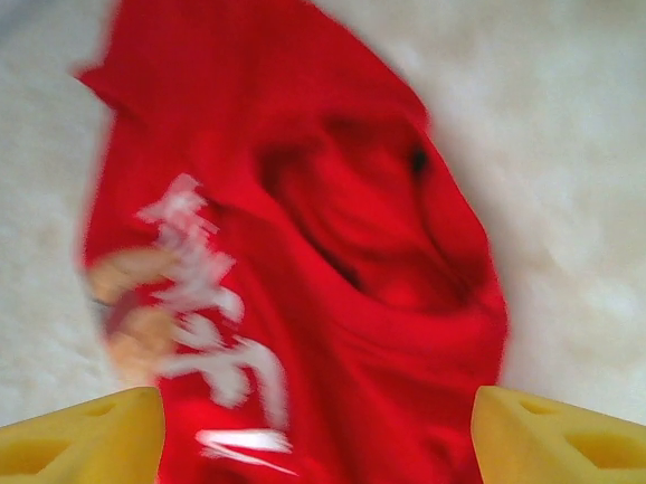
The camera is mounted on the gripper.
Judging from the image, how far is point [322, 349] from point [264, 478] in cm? 6.9 centimeters.
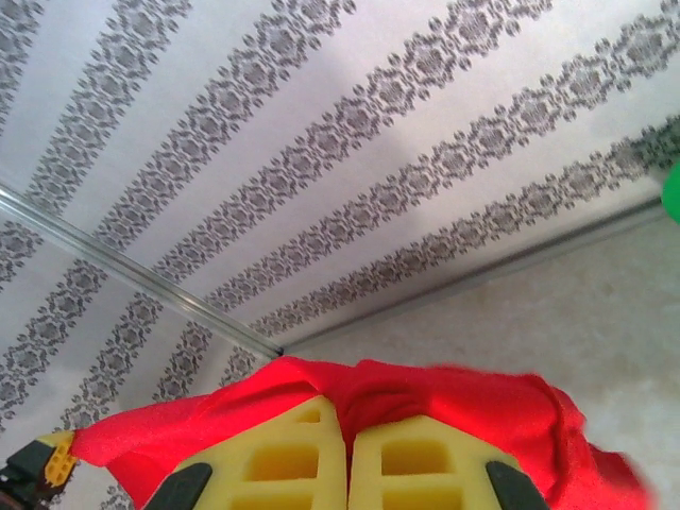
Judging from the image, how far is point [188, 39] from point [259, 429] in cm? 57.1 centimeters.
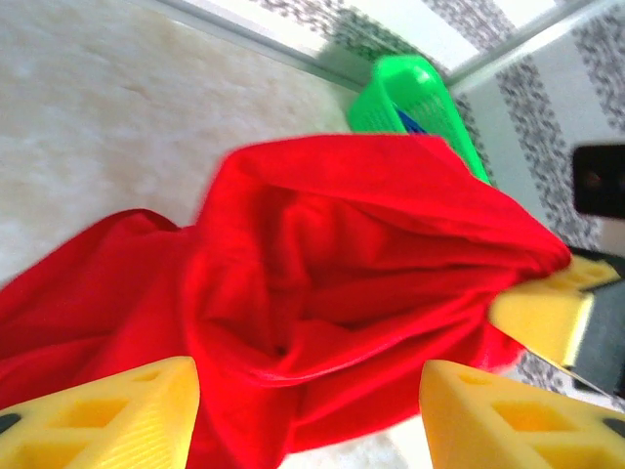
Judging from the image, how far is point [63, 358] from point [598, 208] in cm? 34.4 centimeters.
